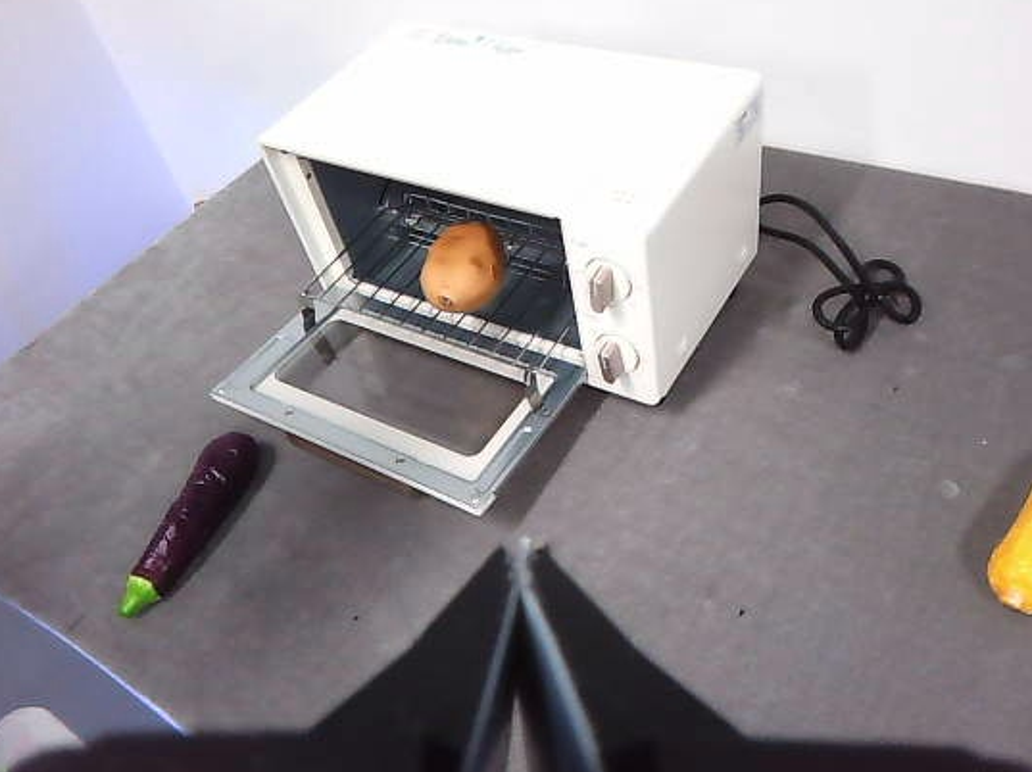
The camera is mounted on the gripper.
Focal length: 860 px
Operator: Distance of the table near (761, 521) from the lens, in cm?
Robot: About 64.2 centimetres.
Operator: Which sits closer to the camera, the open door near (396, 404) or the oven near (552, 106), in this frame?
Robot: I'd say the oven.
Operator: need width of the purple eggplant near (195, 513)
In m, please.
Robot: 0.042 metres wide.
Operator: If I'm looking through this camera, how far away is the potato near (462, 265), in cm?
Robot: It's roughly 67.6 centimetres from the lens.
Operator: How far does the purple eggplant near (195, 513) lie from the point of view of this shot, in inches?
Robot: Around 27.1 inches.
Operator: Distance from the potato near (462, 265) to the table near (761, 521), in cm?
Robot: About 29.9 centimetres, straight-line.
